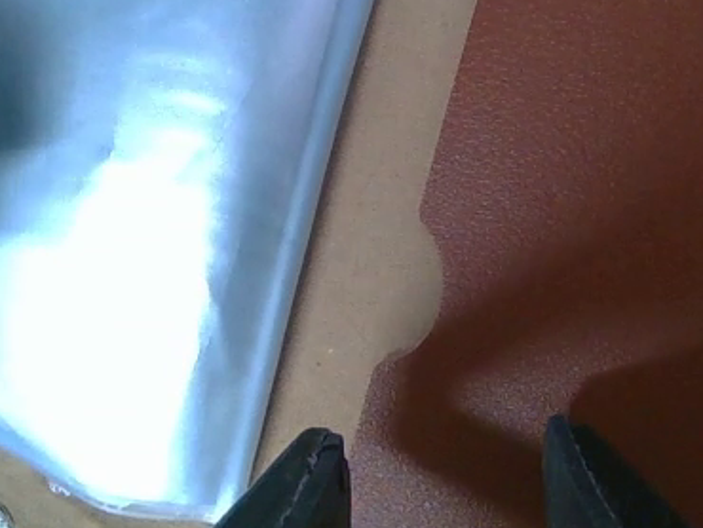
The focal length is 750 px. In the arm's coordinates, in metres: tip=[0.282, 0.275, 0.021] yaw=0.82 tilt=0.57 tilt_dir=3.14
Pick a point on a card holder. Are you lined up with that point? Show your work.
Card holder: pixel (654, 177)
Spot straight below the gripper: (467, 451)
Offset right in the image: about 0.025 m
Offset up in the image: about 0.037 m
Image right, in the arm's axes = (cos(yaw), sin(yaw)) = (cos(0.82), sin(0.82)) = (0.682, 0.731)
Image up, in the arm's axes = (-sin(yaw), cos(yaw)) = (-0.731, 0.682)
Move = offset right * image right + offset up * image up = 0.025 * (0.682, 0.731) + 0.037 * (-0.731, 0.682) = (-0.010, 0.044) m
Target = tip + move = (0.282, 0.275) + (-0.010, 0.044) = (0.272, 0.319) m
Length of the move = sqrt((-0.010)^2 + 0.044^2) = 0.045 m
Lined up (within 0.02 m)? 0.045 >= 0.02, so no
